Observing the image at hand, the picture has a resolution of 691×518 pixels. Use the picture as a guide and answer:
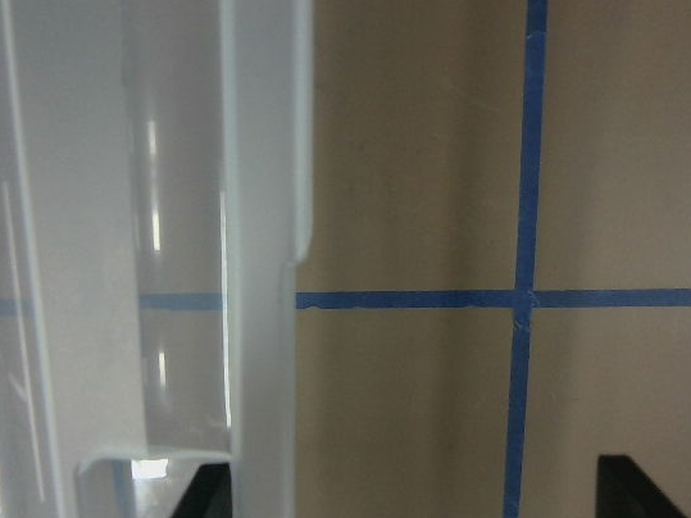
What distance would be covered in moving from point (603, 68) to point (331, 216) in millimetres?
155

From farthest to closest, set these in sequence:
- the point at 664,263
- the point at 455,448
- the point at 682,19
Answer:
the point at 455,448 → the point at 664,263 → the point at 682,19

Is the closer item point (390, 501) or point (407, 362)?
point (407, 362)

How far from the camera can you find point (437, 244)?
31.8 cm

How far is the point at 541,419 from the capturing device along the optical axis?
0.34 metres

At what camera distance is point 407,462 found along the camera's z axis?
1.159 ft

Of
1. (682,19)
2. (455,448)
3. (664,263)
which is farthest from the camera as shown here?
(455,448)

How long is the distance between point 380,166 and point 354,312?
0.268 feet

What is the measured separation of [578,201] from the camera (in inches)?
12.14

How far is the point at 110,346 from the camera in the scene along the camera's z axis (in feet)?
1.13

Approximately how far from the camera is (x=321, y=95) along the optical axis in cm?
30.2

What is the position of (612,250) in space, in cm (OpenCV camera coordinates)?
(14.3, -0.4, 31.4)

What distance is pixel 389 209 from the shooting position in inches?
12.40

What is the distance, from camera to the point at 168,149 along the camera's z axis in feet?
1.03

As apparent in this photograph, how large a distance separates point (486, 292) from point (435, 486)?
12.5cm

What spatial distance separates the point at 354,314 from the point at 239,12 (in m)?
0.17

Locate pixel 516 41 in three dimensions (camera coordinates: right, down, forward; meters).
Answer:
(0.084, -0.107, 0.290)

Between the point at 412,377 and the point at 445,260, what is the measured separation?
0.233 ft

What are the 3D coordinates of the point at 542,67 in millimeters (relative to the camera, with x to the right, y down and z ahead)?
(98, -95, 292)

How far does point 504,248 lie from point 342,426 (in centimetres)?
13.9

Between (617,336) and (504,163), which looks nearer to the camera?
(504,163)

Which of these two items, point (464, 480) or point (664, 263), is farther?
point (464, 480)

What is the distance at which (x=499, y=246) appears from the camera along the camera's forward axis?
0.32 meters
